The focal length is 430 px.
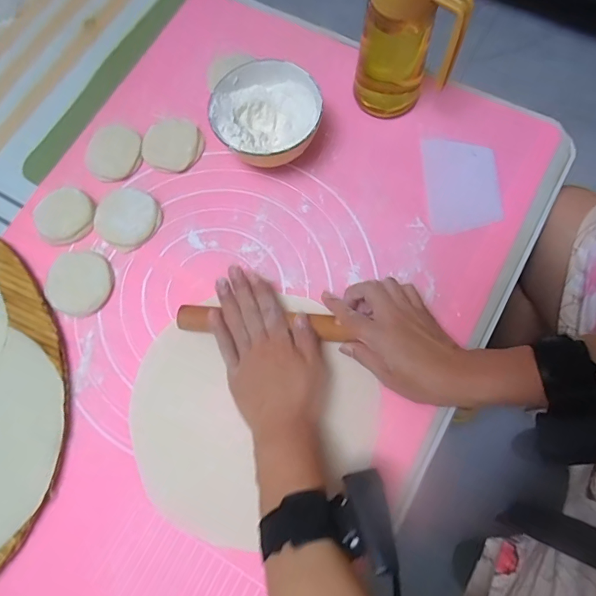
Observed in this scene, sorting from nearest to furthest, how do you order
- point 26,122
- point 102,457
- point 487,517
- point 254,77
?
point 102,457, point 254,77, point 26,122, point 487,517

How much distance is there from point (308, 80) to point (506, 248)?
0.28 m

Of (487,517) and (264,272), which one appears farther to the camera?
(487,517)

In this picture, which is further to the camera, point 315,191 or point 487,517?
point 487,517

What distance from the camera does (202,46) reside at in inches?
20.97

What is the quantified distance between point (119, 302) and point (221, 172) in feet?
0.62

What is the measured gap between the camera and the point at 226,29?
53.1 centimetres

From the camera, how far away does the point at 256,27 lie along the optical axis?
0.54 m

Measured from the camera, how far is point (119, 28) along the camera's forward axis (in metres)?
0.57

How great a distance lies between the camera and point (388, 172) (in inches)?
19.19

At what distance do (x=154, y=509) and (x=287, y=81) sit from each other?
0.46 m

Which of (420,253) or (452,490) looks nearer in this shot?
(420,253)

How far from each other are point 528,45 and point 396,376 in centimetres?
107.0

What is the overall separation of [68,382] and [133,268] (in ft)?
0.44

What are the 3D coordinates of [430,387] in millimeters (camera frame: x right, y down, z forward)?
(112, 75, 361)

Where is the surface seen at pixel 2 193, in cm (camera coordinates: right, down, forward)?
(-35.3, -12.5, 50.4)

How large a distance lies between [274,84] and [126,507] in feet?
1.51

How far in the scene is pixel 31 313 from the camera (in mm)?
447

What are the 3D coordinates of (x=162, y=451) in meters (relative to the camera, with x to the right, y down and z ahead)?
(-0.133, 0.151, 0.419)

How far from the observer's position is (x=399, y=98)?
49.1 cm

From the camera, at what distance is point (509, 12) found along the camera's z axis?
1.04m

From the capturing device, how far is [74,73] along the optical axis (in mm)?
553

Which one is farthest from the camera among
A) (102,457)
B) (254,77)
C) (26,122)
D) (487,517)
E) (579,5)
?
(579,5)
